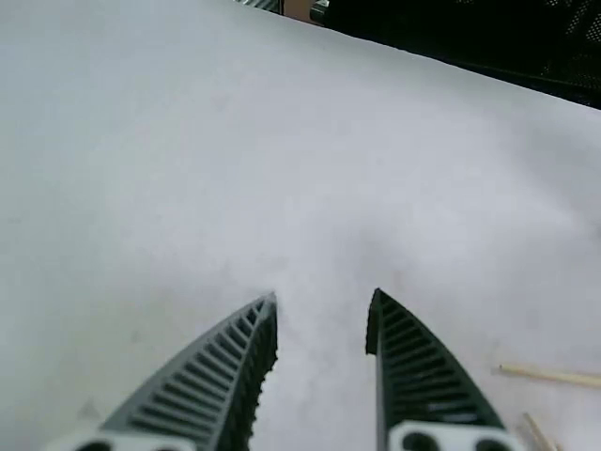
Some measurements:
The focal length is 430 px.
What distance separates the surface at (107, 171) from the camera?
258 mm.
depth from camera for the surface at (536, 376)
215 mm.
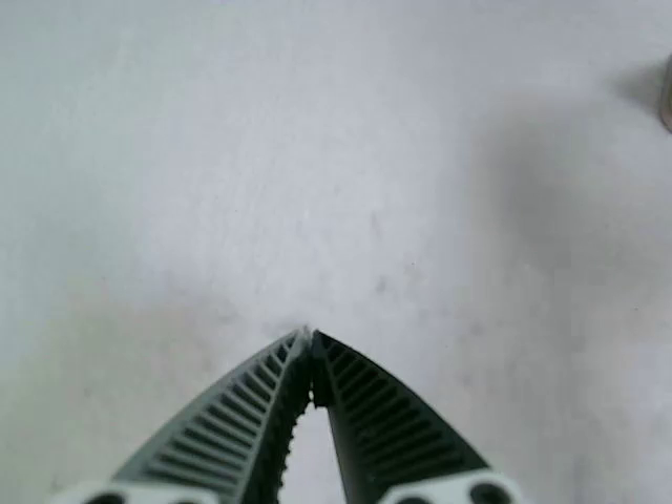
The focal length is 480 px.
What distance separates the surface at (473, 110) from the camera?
233 mm.
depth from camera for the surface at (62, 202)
223 mm.
